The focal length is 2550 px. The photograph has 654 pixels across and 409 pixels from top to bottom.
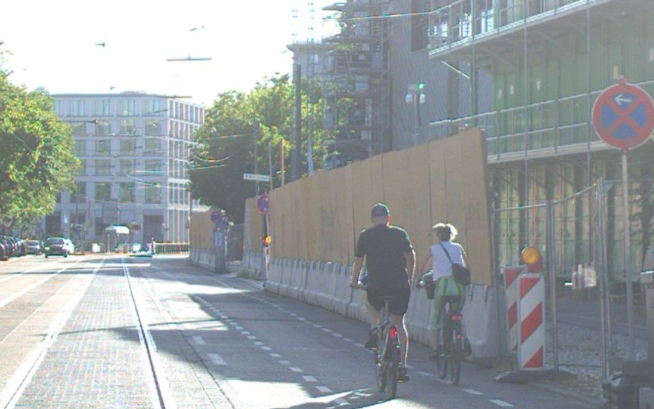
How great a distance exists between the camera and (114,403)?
22.7 m

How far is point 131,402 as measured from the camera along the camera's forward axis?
22751 mm

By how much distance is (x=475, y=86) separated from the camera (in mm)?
68428

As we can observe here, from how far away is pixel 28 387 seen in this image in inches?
985

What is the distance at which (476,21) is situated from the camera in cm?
6280

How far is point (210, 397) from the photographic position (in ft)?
78.9

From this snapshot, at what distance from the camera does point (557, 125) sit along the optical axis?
59554 millimetres

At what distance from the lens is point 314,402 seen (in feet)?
76.7

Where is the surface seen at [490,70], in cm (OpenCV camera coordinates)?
(419, -341, 6542)

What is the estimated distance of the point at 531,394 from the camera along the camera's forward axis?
25.7 metres
